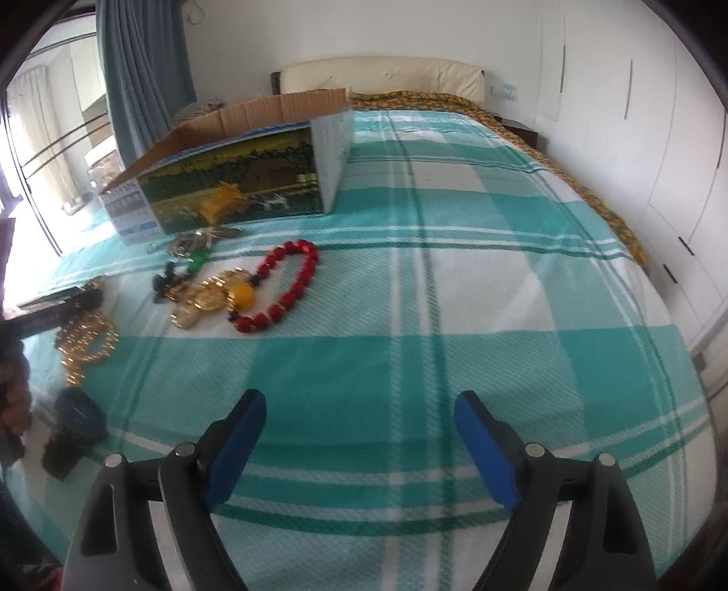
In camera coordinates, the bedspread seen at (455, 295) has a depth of 16cm.
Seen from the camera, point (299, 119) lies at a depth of 32cm.
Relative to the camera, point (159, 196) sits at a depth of 21cm.
